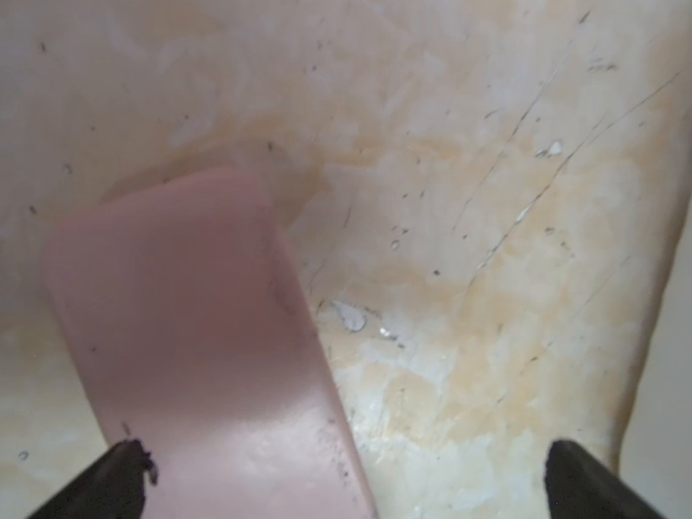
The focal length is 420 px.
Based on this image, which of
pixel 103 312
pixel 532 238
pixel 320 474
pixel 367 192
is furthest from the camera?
pixel 532 238

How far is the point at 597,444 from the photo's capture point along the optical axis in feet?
0.705

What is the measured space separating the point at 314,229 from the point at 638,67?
0.172 metres

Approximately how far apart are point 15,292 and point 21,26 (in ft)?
0.262

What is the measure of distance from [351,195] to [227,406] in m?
0.083

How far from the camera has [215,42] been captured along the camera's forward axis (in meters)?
0.143

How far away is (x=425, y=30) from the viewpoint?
0.544 ft

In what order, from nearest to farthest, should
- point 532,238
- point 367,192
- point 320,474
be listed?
point 320,474 → point 367,192 → point 532,238

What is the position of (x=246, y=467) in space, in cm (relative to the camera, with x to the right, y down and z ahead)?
(-3.2, 6.1, 13.9)

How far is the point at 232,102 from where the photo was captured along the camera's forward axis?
0.484ft

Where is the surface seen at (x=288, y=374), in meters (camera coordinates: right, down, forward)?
(-0.018, 0.034, 0.138)

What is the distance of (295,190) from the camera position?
158 mm

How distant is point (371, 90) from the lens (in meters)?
0.162

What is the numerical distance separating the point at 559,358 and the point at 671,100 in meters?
0.131

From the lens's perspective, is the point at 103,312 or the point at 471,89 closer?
the point at 103,312

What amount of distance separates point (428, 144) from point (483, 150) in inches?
1.02

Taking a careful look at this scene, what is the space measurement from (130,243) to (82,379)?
0.130ft

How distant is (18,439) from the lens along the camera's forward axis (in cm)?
14.3

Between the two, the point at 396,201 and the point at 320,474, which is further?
the point at 396,201

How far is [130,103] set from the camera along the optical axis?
138 mm

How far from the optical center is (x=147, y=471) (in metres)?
0.132

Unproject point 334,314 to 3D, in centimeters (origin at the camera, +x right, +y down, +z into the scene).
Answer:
(-0.5, 2.0, 16.9)
